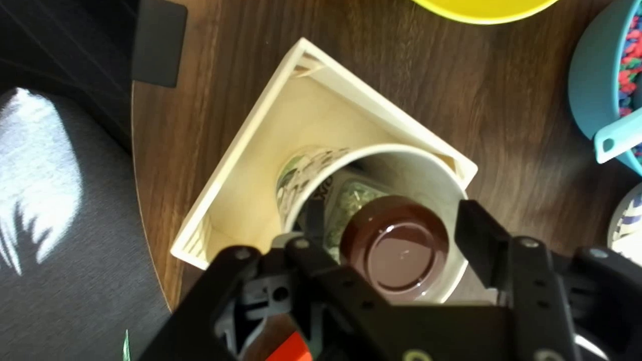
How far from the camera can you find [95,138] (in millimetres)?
893

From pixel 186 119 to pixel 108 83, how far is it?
97.5cm

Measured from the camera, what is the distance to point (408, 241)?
0.503 feet

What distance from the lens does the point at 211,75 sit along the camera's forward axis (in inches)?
9.43

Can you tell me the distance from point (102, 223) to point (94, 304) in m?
0.191

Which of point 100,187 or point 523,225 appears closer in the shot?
point 523,225

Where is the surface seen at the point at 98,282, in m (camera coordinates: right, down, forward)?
(-0.513, 0.229, 0.841)

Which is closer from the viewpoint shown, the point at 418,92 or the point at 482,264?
the point at 482,264

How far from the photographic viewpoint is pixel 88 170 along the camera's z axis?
33.03 inches

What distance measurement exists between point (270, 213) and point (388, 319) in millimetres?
191

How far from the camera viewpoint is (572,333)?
0.076 metres

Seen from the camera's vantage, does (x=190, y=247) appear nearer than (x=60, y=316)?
Yes

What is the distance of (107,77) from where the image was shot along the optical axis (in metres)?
1.030

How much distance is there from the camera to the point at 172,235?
0.831 ft

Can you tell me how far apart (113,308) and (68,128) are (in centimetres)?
42.9

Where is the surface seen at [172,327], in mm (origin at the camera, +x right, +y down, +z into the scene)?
(-35, 34, 86)

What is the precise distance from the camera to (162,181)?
0.804ft

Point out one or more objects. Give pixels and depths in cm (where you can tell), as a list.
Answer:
- patterned paper cup (427, 172)
- spice bottle (394, 246): 15.2 cm
